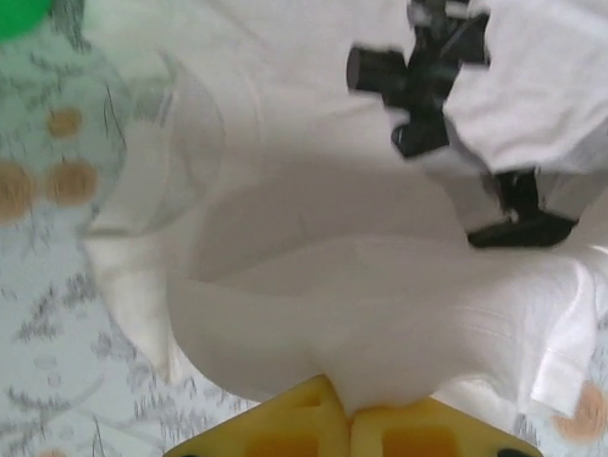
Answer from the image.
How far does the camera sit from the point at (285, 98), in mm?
~317 millimetres.
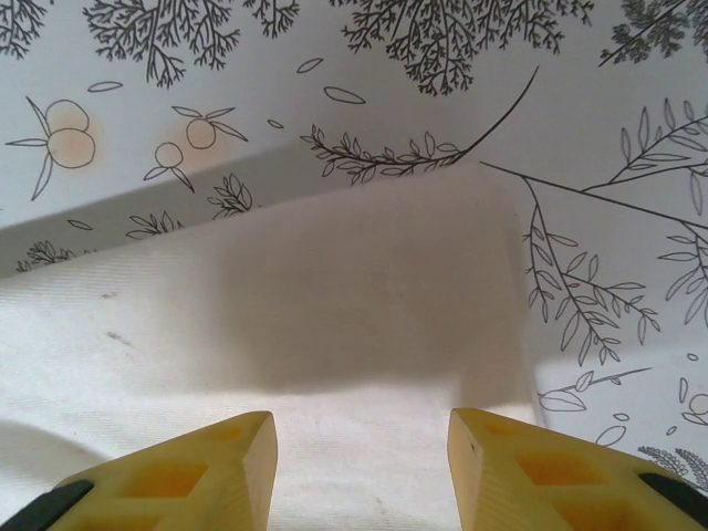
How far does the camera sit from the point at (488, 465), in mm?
~68 millimetres.
